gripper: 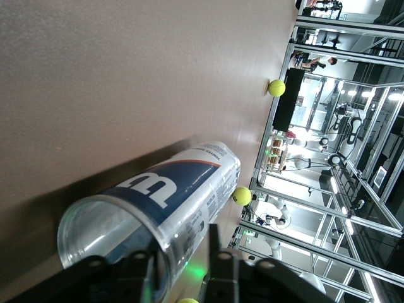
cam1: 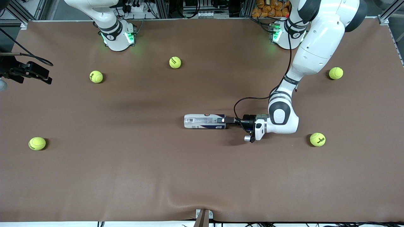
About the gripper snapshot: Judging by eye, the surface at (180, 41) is 223 mm from the camera.
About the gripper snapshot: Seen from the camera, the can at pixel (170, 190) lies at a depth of 161 mm.
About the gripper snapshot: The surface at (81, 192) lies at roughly 155 mm from the camera.
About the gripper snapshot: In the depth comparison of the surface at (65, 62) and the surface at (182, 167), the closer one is the surface at (65, 62).
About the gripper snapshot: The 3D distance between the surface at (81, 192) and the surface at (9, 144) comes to 58 mm.
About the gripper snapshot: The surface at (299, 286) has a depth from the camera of 94 mm.
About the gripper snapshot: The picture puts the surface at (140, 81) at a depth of 182 mm.
